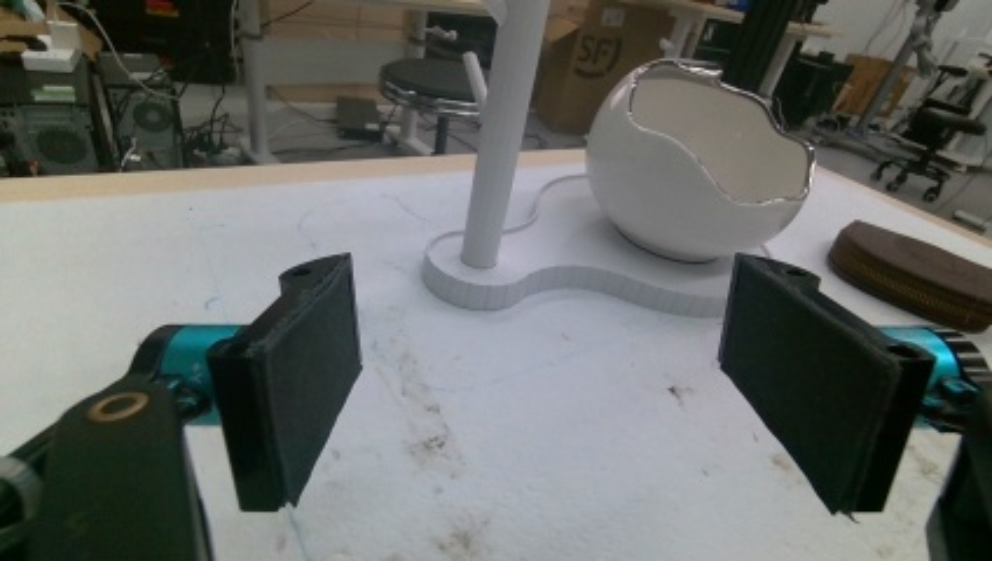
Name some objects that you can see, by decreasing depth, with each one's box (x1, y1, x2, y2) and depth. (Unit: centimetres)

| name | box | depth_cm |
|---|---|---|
| cardboard box | [835, 54, 917, 117] | 362.3 |
| black computer tower | [772, 54, 854, 129] | 337.2 |
| black office chair | [870, 65, 987, 201] | 324.0 |
| cardboard box | [536, 0, 674, 133] | 258.7 |
| black computer tower | [89, 0, 234, 84] | 215.3 |
| black computer tower | [98, 54, 185, 171] | 130.7 |
| black computer tower | [0, 61, 112, 175] | 108.9 |
| black stool | [379, 58, 480, 154] | 107.7 |
| brown case | [828, 220, 992, 332] | 34.0 |
| white stand | [421, 175, 732, 318] | 31.6 |
| white ceramic bowl | [587, 58, 814, 262] | 26.5 |

